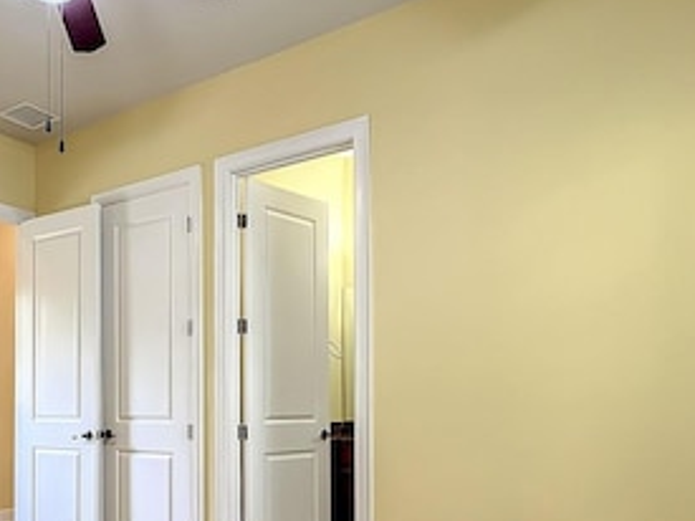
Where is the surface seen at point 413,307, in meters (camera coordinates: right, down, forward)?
(0.26, 0.24, 3.07)

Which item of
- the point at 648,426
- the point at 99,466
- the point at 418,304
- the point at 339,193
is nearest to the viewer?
the point at 648,426

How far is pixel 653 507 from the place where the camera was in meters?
2.52

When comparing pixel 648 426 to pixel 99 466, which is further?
pixel 99 466

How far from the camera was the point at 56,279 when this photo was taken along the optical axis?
4.03 metres

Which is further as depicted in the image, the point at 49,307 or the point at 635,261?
the point at 49,307

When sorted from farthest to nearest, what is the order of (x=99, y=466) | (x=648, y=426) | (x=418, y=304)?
(x=99, y=466), (x=418, y=304), (x=648, y=426)

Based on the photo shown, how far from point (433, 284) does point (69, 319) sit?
90.1 inches

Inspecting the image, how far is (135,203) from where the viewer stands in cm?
397

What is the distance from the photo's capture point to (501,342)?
2.87 m

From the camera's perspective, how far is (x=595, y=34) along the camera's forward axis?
117 inches

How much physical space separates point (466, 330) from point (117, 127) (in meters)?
2.52

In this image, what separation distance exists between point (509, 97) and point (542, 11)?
327 mm

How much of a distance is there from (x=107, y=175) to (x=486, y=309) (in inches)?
98.4

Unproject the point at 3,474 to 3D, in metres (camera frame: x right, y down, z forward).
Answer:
(-3.15, 1.93, 5.30)

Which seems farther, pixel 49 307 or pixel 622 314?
pixel 49 307

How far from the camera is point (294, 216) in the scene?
13.4 feet

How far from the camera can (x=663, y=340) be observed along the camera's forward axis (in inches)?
103

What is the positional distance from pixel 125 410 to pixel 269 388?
930 mm

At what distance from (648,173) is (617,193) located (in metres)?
0.11

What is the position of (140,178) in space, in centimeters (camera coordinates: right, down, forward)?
(-127, -48, 396)

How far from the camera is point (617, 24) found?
2.94 metres

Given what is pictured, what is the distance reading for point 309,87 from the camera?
354 cm
